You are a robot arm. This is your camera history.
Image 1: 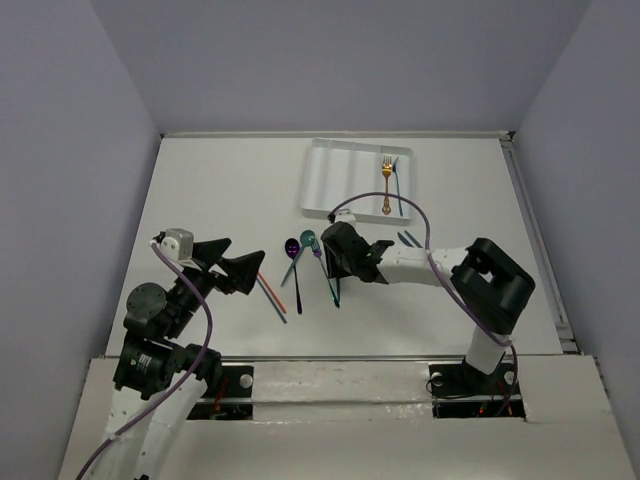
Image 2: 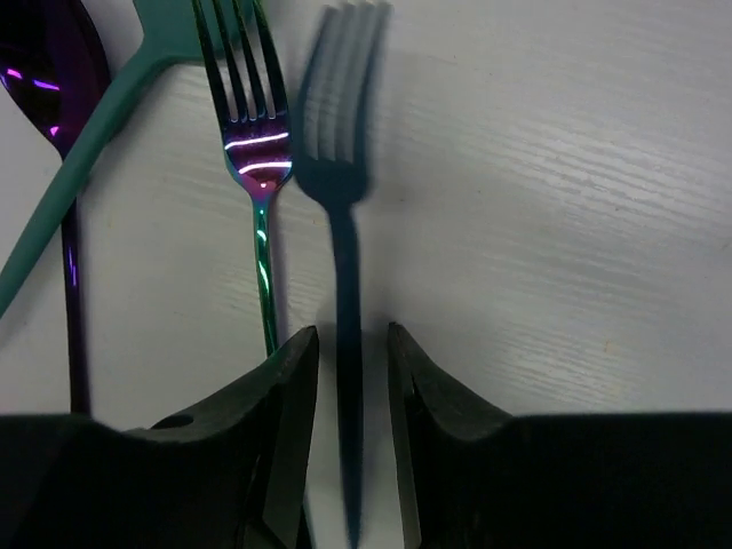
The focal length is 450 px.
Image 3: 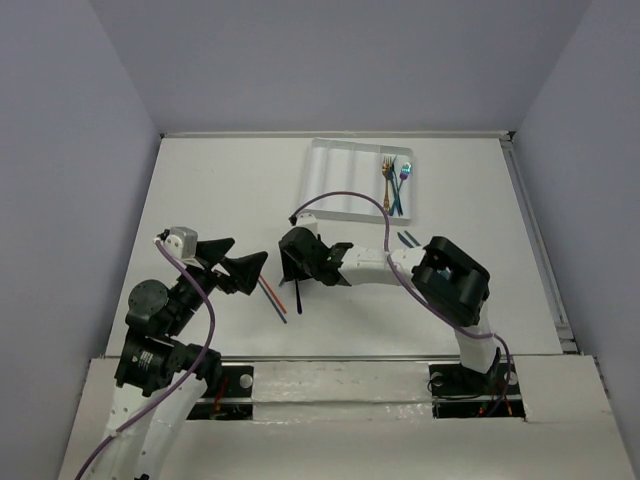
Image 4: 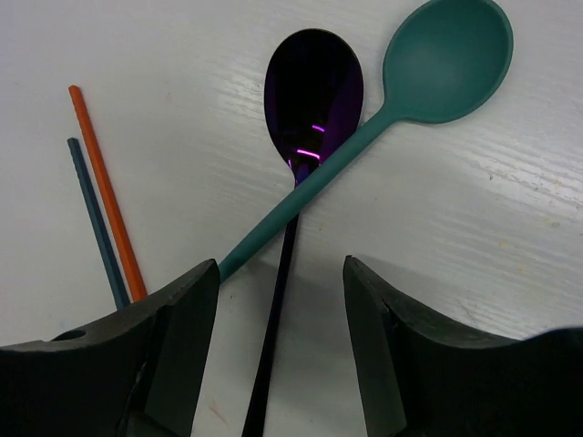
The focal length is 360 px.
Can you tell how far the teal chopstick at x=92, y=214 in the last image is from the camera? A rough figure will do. about 184 mm
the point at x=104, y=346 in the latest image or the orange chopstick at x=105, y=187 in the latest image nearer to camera the point at x=104, y=346 in the latest image
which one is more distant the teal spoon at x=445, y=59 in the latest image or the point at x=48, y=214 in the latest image the point at x=48, y=214 in the latest image
